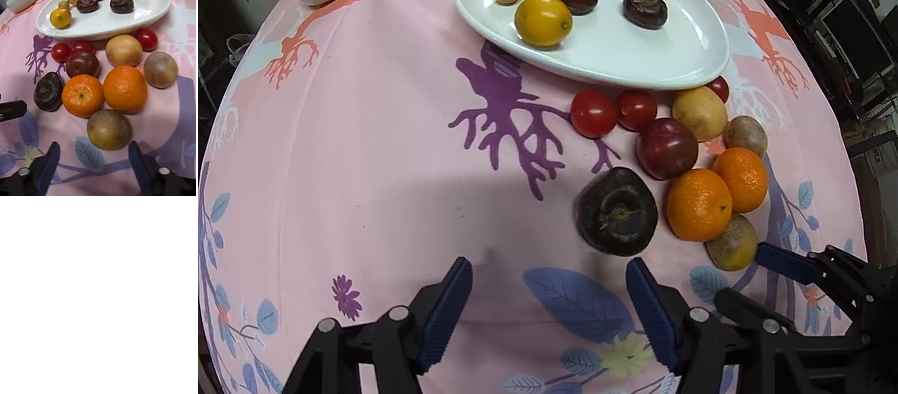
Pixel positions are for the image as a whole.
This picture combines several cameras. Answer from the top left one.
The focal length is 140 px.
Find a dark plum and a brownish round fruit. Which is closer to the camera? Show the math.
Dark plum: pixel (82, 64), depth ≈ 15.1 cm
Brownish round fruit: pixel (108, 129), depth ≈ 12.2 cm
Comparison: 12.2 < 15.1
Closer: brownish round fruit
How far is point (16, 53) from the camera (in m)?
0.249
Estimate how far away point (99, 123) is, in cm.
12.6
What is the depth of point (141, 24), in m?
0.145
